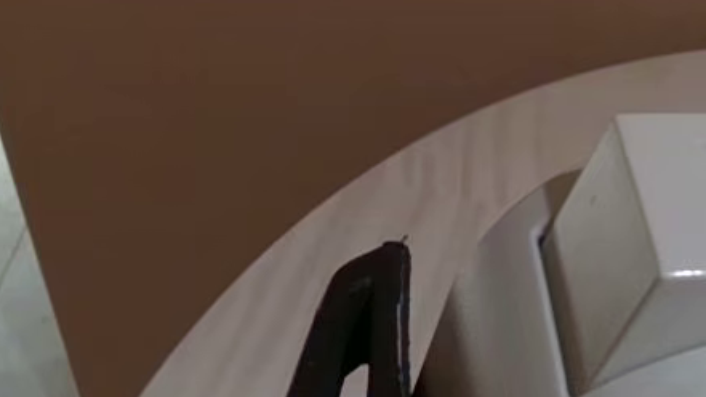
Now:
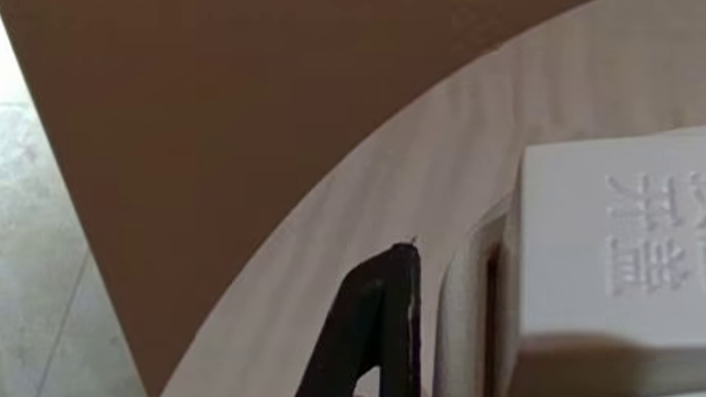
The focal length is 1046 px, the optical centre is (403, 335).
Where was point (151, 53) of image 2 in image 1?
[119, 72]
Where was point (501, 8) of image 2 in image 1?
[461, 67]
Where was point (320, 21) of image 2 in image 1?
[288, 61]
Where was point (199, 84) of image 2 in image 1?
[163, 104]
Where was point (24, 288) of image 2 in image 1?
out of view
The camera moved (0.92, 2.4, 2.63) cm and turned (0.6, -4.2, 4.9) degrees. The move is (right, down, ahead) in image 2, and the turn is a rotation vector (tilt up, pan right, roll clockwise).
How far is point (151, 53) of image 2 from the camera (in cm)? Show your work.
In image 1: (119, 72)
Lens distortion: small
Without the rotation = (119, 72) rotated by (-0.6, 4.2, -4.9) degrees = (180, 110)
Parallax in y = 110 − 53 = 57 px
Pixels from centre = 110 − 335 = -225 px
Depth = (focal length × move down − pixels from centre × move ahead) ÷ parallax = (1046 × 2.4 − (-225) × 2.63) ÷ 57 = (2510.4 − (-591.75)) ÷ 57 = 3102.15 ÷ 57 = 54.4 cm
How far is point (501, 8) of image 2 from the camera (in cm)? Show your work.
In image 1: (461, 67)
Lens distortion: small
Without the rotation = (461, 67) rotated by (-0.6, 4.2, -4.9) degrees = (515, 70)
Parallax in y = 70 − 8 = 62 px
Pixels from centre = 70 − 335 = -265 px
Depth = (focal length × move down − pixels from centre × move ahead) ÷ parallax = (1046 × 2.4 − (-265) × 2.63) ÷ 62 = (2510.4 − (-696.95)) ÷ 62 = 3207.35 ÷ 62 = 51.7 cm
